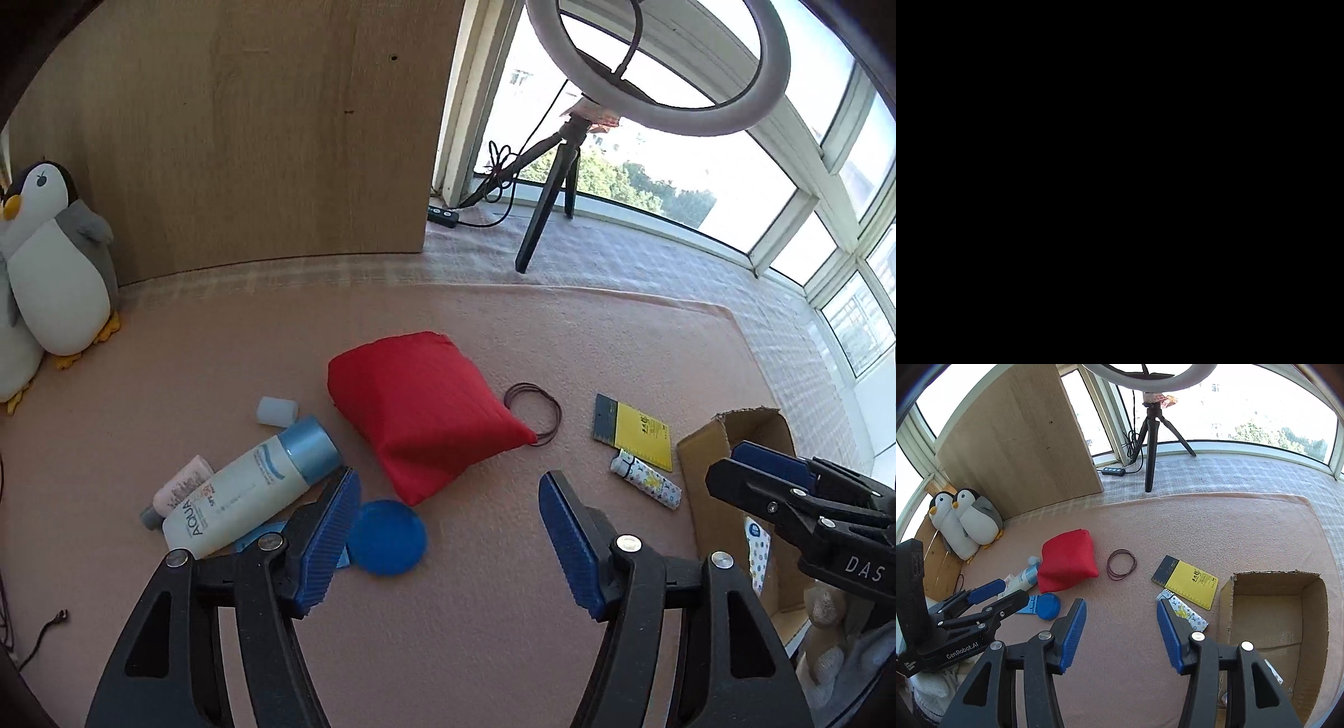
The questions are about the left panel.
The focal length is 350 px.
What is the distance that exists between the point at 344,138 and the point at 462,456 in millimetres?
295

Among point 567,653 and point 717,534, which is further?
point 717,534

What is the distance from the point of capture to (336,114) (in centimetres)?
23.2

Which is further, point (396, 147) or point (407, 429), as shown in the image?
point (396, 147)

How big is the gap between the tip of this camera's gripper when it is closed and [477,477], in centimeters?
13.6

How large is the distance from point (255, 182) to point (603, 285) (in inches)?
17.39

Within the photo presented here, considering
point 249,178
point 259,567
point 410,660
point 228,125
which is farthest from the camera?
point 249,178

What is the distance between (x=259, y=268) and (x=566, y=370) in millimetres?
341

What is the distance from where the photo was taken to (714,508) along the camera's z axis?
23.8 cm

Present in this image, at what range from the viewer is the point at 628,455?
28.0 cm

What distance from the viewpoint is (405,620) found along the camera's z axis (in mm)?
193

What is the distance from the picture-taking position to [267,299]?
0.302 metres

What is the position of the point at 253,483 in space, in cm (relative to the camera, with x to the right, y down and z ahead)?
(-13.3, 7.3, 19.9)

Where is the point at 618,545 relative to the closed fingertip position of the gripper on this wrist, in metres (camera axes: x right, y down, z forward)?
(0.042, 0.007, -0.060)

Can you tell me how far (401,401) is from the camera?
8.93 inches

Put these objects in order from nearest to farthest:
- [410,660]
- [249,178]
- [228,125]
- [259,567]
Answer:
1. [259,567]
2. [410,660]
3. [228,125]
4. [249,178]

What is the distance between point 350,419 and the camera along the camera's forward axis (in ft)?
0.793

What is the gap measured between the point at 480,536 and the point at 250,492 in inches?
6.58

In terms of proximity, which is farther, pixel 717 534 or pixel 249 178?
pixel 249 178

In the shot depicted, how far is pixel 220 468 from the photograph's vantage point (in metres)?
0.218

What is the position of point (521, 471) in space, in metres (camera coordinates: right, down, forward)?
(0.059, 0.077, 0.267)

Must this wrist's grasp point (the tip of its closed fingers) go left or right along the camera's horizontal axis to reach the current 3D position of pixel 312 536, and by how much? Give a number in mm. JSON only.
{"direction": "left", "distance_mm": 34}

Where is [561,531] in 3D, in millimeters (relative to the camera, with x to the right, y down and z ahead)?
(32, 45, 89)

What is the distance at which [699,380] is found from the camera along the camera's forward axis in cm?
36.7

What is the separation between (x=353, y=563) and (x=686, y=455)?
0.330 metres

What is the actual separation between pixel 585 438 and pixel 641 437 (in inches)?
2.76

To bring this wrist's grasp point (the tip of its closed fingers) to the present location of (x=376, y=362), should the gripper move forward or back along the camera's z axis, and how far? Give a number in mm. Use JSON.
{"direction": "forward", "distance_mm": 116}
